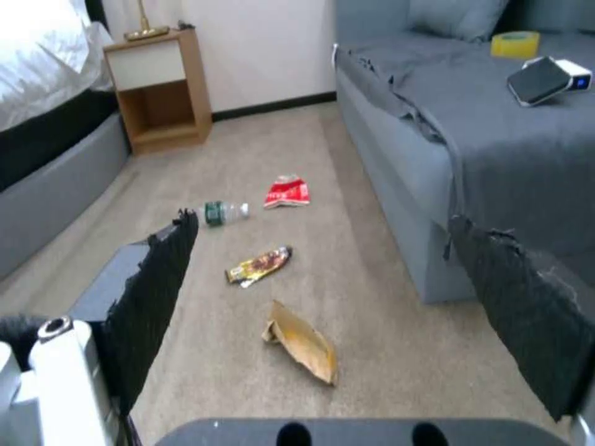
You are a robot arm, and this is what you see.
> Which is further into the scene, pixel (235,275) or pixel (567,249)?
(A) pixel (235,275) (B) pixel (567,249)
(A) pixel (235,275)
> The paper bag seen at (302,343) is it farther from camera than pixel (430,74)?
(A) Yes (B) No
(B) No
> What's the camera's distance to pixel (48,293)?
(A) 1518 millimetres (B) 912 millimetres
(B) 912 millimetres
